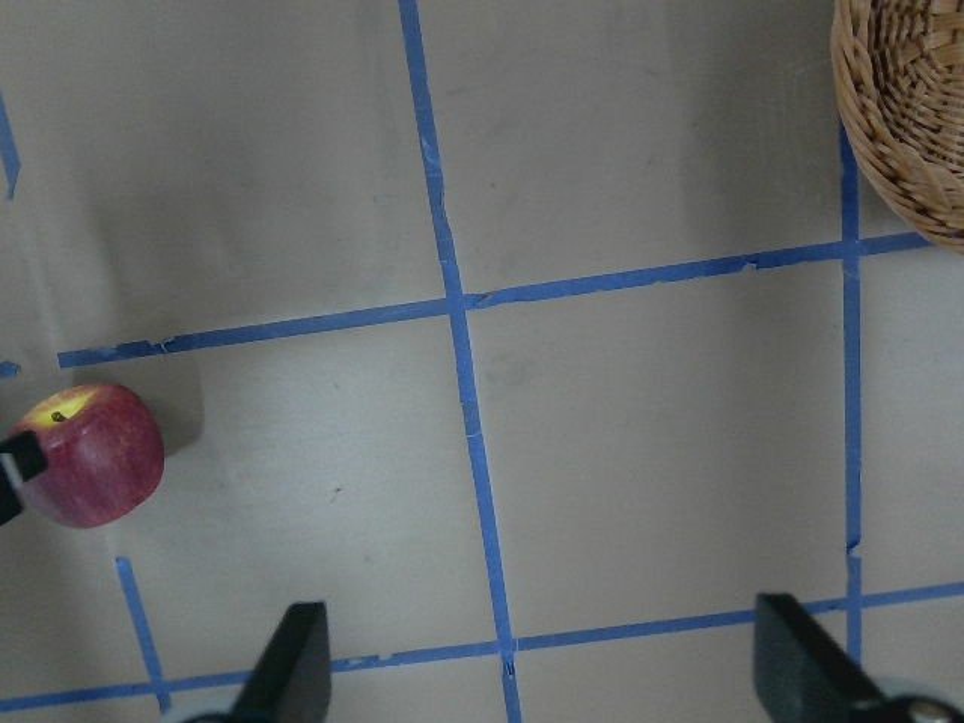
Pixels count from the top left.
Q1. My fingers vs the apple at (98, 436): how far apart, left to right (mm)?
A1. left 222 mm

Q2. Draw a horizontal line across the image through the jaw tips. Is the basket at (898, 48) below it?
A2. no

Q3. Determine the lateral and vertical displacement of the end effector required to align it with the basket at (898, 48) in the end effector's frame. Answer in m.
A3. right 0.206 m, up 0.203 m

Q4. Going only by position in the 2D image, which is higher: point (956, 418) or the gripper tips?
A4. point (956, 418)

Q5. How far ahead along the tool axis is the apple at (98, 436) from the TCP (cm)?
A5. 21.4 cm

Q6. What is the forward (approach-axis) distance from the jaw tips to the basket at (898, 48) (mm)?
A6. 234 mm

